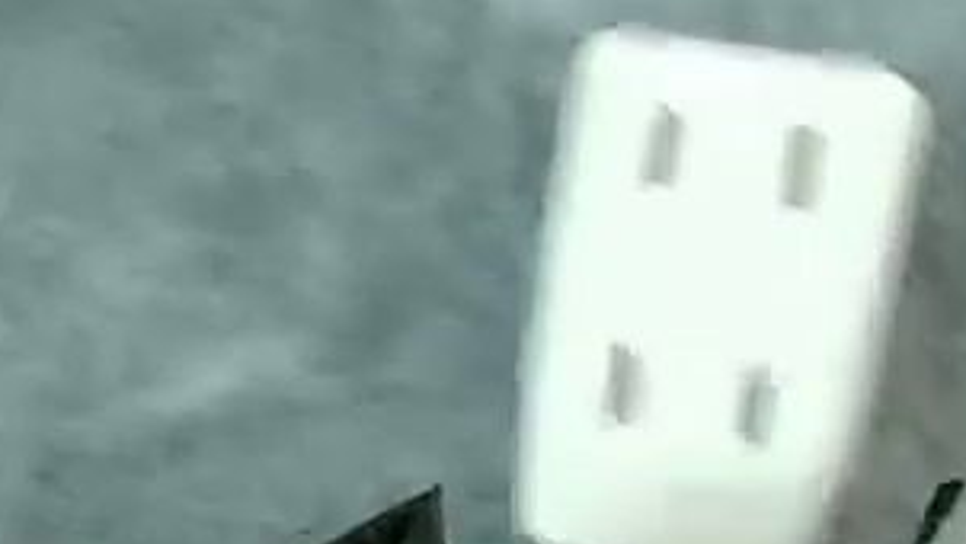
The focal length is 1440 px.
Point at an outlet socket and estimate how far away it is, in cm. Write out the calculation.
Position in the image: (724, 315)
Edge pixels: (534, 291), (885, 346)
Apparent size = √((885 - 534)² + (346 - 291)²) = 355 px
True size ≈ 3.1 cm
Distance from the camera = focal length · true size / apparent size = 1440 · 3.1 / 355 = 12.6 cm
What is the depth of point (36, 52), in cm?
15.8
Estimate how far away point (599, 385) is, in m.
0.130
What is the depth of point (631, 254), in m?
0.126
